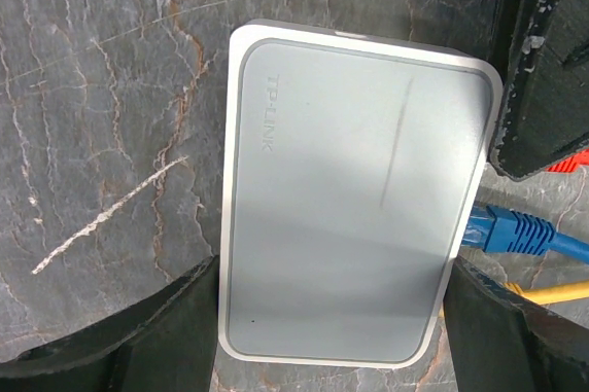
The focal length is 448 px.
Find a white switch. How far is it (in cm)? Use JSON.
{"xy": [352, 199], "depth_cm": 12.2}
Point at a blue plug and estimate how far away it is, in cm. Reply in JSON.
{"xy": [509, 231], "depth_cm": 13.9}
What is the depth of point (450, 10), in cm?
12.4
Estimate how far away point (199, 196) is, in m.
0.142
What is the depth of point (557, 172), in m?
0.149
